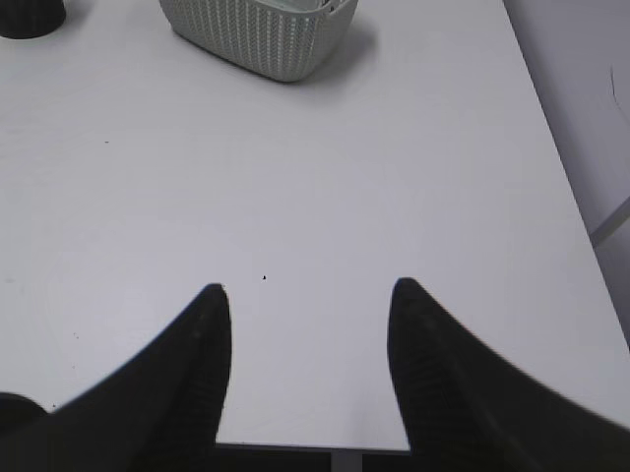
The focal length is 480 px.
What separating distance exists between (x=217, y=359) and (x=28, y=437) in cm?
4.5

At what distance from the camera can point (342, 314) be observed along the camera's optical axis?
363mm

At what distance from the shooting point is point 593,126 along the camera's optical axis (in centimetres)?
49.8

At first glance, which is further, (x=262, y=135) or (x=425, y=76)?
(x=425, y=76)

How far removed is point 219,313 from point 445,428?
0.050 metres

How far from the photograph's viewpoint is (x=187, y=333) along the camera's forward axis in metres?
0.092

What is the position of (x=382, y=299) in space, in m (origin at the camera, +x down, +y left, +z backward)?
(0.063, -0.050, -0.373)

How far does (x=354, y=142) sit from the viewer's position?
467mm

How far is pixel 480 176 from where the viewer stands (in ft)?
1.495

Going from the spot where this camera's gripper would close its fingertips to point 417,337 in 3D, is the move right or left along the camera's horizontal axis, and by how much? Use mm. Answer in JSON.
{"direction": "right", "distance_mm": 21}

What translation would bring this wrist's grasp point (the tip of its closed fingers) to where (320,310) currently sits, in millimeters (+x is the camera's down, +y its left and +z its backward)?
(44, -4, -242)

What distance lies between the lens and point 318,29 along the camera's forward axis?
45.1cm

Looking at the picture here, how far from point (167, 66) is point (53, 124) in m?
0.127

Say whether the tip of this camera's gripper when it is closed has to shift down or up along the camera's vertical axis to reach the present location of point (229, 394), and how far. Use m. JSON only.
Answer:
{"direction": "down", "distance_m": 0.092}

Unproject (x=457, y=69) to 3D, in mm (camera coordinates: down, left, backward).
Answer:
(-168, -157, -546)

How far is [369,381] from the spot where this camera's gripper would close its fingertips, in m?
0.236

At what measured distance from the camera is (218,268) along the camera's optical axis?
0.375 metres

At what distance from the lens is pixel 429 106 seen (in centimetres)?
50.6

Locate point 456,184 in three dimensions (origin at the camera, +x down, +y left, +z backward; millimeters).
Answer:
(-31, -128, -447)

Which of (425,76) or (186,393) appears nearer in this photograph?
(186,393)

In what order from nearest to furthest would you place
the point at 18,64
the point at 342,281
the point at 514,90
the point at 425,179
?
the point at 342,281
the point at 425,179
the point at 18,64
the point at 514,90

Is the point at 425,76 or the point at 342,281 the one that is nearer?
the point at 342,281

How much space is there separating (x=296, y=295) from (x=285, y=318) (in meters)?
0.020

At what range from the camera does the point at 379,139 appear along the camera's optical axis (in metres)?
0.472

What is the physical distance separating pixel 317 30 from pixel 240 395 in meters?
0.324

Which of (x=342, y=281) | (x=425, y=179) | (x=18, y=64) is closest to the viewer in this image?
(x=342, y=281)

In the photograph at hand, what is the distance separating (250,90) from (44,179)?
0.207m
